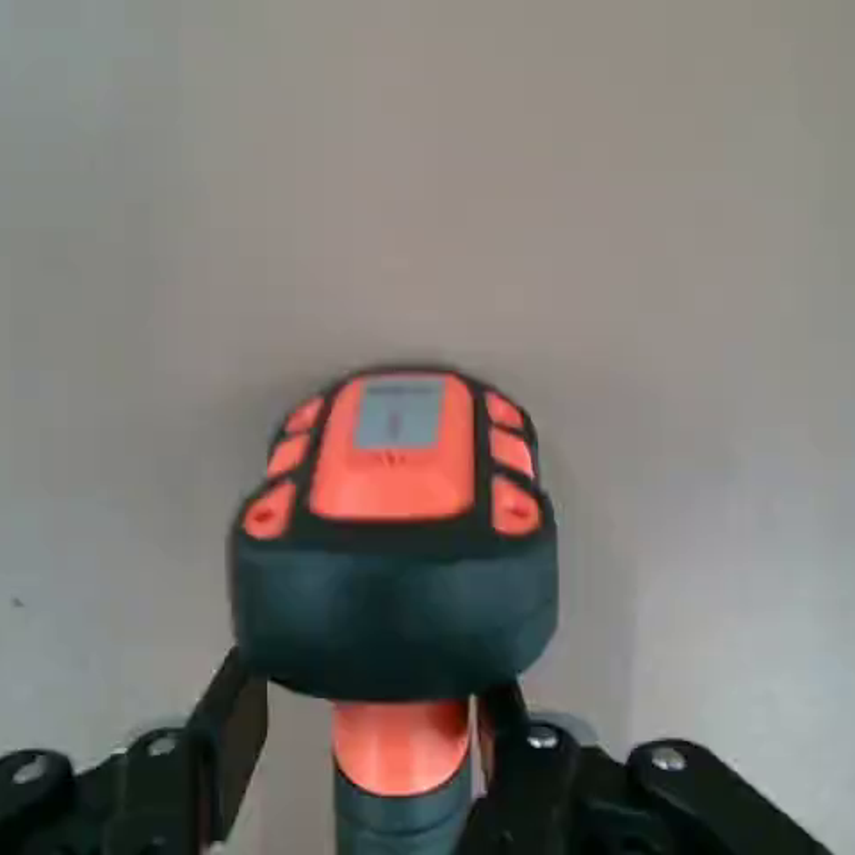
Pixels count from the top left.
how far sideways is the black-and-orange barcode scanner near (392, 556) from the tool tip
Use m.
Answer: right 0.005 m
Looking at the wrist camera feed, what's the up/down separation between the black-and-orange barcode scanner near (392, 556) and the gripper's pointing line?
[1] up 0.035 m
[2] down 0.035 m
Answer: 1
Need depth of the black-and-orange barcode scanner near (392, 556) from the camera.
[1] 0.064 m
[2] 0.125 m
Answer: 2
